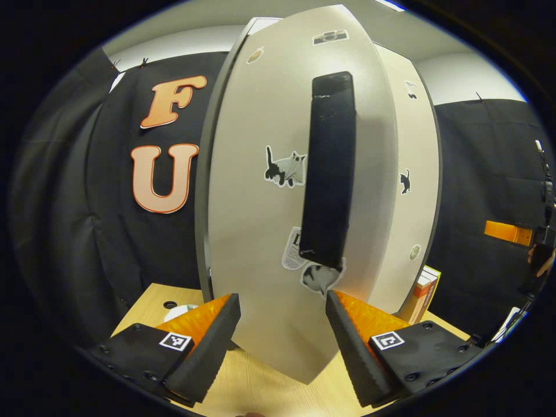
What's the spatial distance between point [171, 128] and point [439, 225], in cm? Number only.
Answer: 151
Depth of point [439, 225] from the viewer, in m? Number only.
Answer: 0.80
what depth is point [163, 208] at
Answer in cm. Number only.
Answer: 65
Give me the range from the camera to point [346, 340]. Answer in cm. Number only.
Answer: 7
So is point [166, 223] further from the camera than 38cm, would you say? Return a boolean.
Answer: true
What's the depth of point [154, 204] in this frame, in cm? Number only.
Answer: 64
